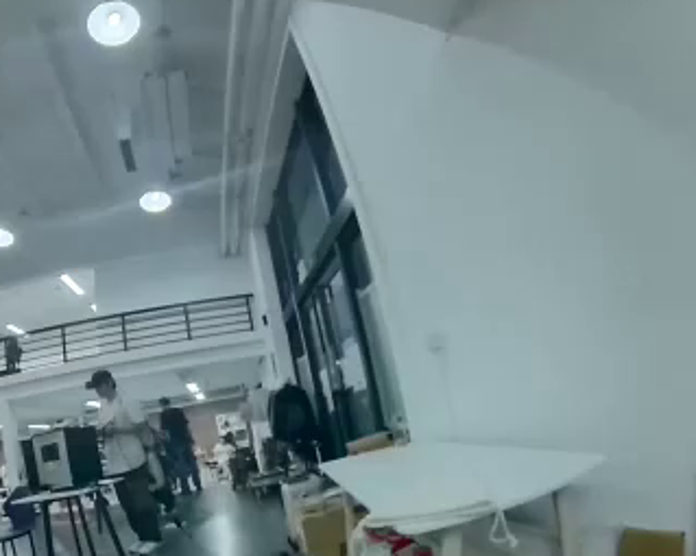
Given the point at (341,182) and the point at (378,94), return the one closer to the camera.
point at (378,94)

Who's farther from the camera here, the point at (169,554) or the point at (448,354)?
point at (169,554)

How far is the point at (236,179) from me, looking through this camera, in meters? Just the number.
5.54

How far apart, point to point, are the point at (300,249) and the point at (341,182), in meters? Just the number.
1.87

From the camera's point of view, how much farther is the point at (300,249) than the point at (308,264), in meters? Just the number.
1.06

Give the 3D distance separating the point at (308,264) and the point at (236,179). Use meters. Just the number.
2.54

